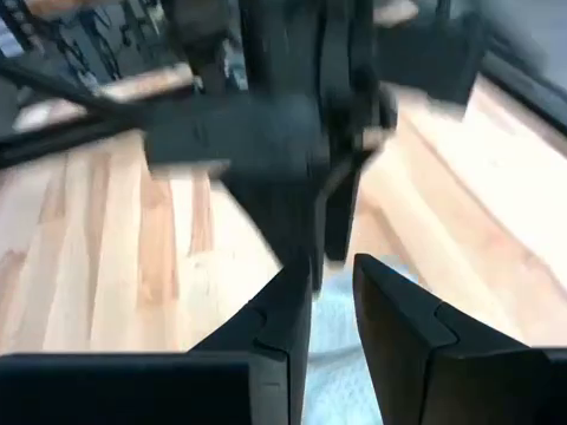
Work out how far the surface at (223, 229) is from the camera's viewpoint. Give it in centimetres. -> 42.3 centimetres.
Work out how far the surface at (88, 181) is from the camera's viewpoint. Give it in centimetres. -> 53.2 centimetres.
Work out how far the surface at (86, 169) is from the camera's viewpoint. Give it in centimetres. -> 55.2 centimetres.
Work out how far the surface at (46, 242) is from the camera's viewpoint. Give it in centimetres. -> 46.4 centimetres.
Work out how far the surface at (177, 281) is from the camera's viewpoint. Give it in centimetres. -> 38.7 centimetres.
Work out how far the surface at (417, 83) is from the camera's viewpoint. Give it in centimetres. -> 16.6 centimetres.
